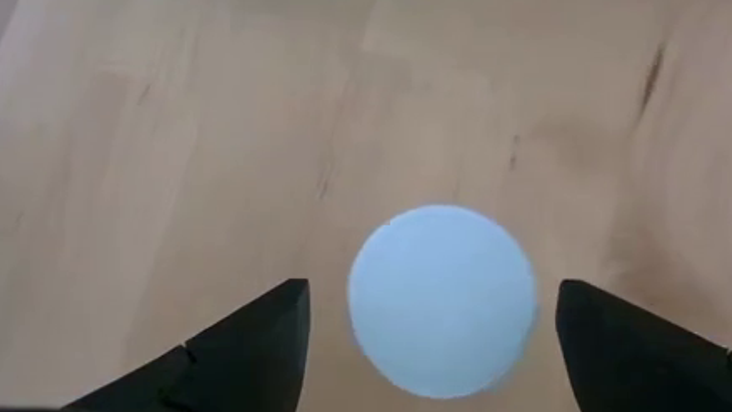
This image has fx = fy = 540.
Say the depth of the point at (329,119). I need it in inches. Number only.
7.4
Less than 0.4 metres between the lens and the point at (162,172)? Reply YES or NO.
YES
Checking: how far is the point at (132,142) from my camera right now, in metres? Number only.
0.194
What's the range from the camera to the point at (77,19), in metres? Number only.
0.209
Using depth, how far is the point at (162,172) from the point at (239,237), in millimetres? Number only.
38
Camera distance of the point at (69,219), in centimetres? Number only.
19.0
